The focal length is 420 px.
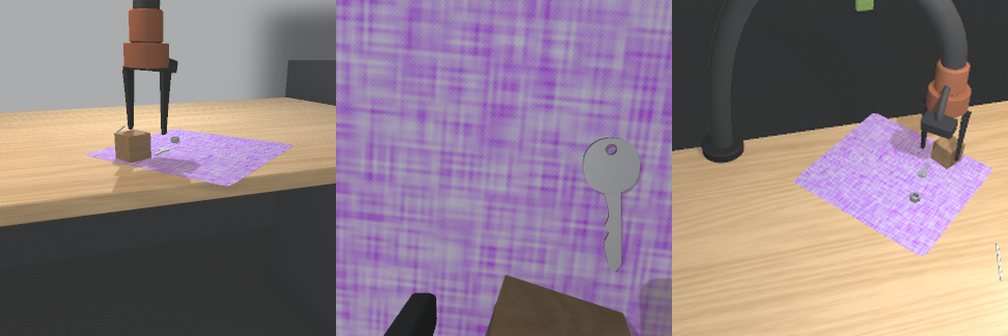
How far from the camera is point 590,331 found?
136 mm

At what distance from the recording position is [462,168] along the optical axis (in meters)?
0.15

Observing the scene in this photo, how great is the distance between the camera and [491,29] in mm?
144

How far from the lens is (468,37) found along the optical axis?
5.71 inches

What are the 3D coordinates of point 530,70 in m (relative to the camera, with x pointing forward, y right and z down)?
(0.145, 0.009, -0.034)

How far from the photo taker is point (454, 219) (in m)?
0.16

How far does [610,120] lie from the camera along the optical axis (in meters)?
0.14

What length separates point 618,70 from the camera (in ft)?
0.46

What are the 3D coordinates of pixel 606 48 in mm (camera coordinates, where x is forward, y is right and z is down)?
(141, 35, -41)

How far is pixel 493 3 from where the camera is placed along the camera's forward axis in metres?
0.14

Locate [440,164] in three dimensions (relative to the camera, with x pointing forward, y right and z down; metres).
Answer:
(0.154, -0.023, -0.001)

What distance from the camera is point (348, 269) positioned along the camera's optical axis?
165 millimetres
